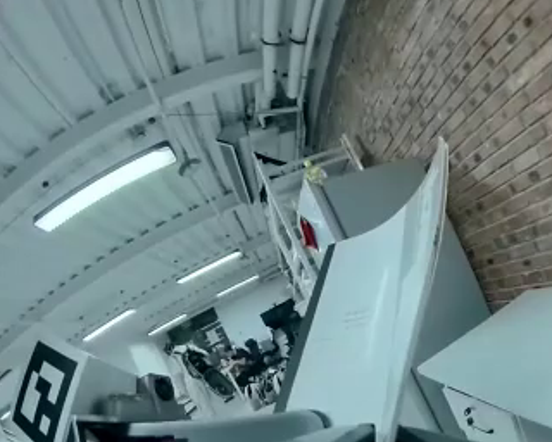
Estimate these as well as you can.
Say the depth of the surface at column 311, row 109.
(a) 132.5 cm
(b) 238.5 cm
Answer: b
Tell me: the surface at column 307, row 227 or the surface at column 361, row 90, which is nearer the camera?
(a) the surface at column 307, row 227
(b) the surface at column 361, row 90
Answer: a
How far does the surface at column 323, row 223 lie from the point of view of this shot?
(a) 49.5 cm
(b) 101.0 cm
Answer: b
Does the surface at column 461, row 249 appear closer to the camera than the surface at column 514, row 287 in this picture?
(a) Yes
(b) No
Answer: b
